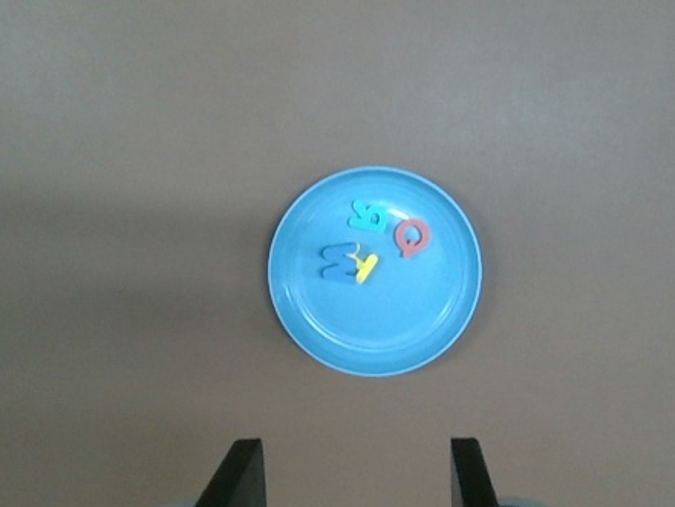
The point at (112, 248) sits 58.9 cm from the camera.
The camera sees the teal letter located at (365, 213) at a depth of 55.5 cm.
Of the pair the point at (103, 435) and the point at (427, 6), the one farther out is the point at (103, 435).
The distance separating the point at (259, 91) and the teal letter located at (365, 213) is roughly 14.9 cm.
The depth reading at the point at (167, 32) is 55.1 cm.
